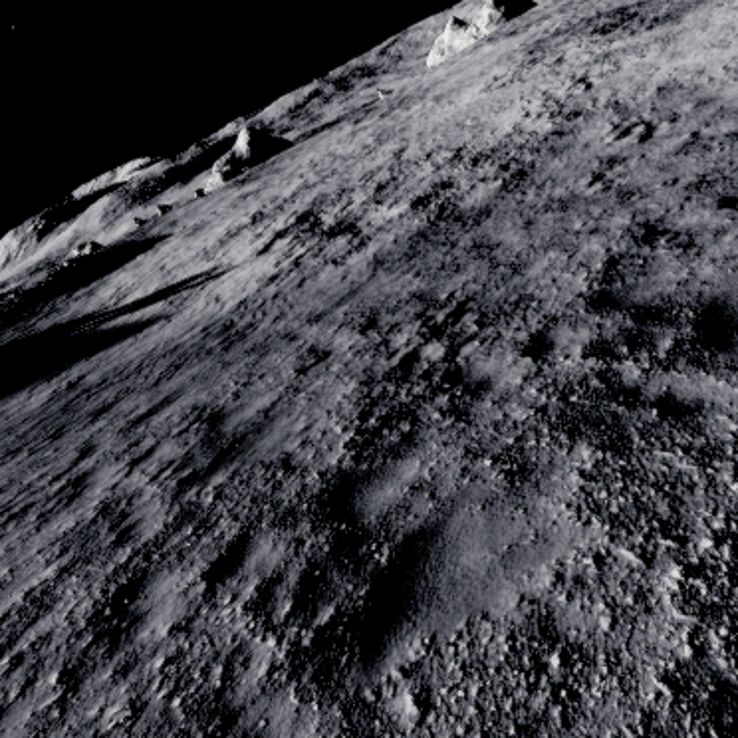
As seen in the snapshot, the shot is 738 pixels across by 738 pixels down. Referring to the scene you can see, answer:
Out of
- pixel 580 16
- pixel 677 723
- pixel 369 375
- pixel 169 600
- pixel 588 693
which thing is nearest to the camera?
pixel 677 723

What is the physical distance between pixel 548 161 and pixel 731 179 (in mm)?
7309

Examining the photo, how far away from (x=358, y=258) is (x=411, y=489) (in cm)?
1151

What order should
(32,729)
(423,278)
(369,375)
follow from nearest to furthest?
(32,729)
(369,375)
(423,278)

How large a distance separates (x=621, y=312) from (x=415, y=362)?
271cm

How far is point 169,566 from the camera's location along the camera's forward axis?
20.3 ft

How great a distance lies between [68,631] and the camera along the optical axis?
582cm

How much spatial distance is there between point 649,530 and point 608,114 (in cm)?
1707

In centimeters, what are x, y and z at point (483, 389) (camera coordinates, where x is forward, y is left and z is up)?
(697, -127, -23)

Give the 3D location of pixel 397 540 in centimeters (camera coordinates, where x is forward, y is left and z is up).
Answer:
(509, -24, -137)

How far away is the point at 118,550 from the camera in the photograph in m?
6.93

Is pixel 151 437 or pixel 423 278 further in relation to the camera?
pixel 423 278

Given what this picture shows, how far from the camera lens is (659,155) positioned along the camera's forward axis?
41.6 ft

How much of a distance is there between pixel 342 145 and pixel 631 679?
173 feet

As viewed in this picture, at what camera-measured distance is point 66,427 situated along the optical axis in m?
13.0

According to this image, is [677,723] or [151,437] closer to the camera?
[677,723]

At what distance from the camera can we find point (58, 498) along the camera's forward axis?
9.20 metres

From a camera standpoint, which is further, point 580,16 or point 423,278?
point 580,16

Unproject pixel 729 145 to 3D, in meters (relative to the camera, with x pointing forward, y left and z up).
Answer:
(11.29, -6.58, 4.07)

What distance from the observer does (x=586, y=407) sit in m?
5.77

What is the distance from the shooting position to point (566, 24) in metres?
48.4

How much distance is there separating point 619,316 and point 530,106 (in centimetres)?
2107

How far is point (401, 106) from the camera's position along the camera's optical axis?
57.6m
